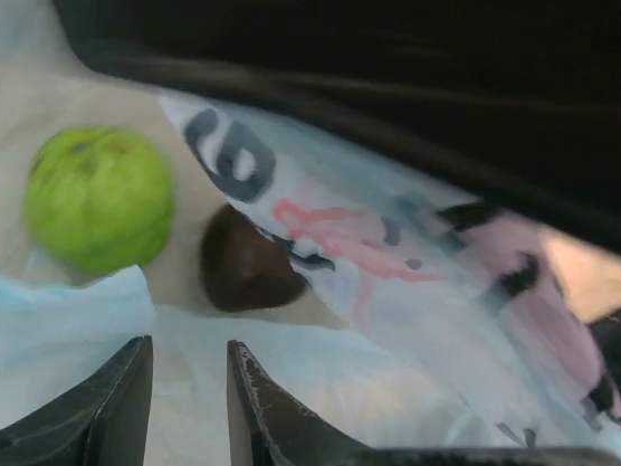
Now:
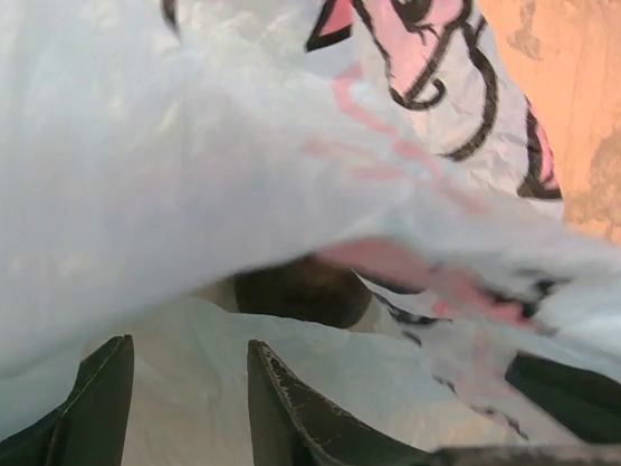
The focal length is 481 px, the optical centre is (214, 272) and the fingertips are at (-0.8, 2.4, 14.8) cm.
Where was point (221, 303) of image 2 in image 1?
[191, 305]
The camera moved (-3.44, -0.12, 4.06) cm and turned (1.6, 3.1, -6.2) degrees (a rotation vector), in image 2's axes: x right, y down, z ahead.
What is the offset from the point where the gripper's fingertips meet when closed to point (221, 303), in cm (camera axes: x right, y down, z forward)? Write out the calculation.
Same point in image 1: (191, 305)
Lens distortion: small
Corrected for the turn = (191, 305) rotated by (-1.6, -3.1, 6.2) degrees = (161, 315)
Disparity in x = 161 - 221 = -60 px
Pixels from centre = 161 - 214 = -53 px
Depth = (focal length · move right - pixels from centre · move ahead) / disparity = (481 · (-3.44) - (-53) · 4.06) / (-60) = (-1654.64 - (-215.18)) / (-60) = -1439.46 / (-60) = 24.0 cm
Right of the camera = (x - centre x) · depth / focal length = (221 - 214) · 24.0 / 481 = 0.3 cm
Down from the camera = (y - centre y) · depth / focal length = (303 - 272) · 24.0 / 481 = 1.5 cm
Offset = (right, down, depth) - fingertips = (0.3, 1.5, 24.0) - (-0.8, 2.4, 14.8) = (1.1, -0.9, 9.2) cm
Between the fingers? no
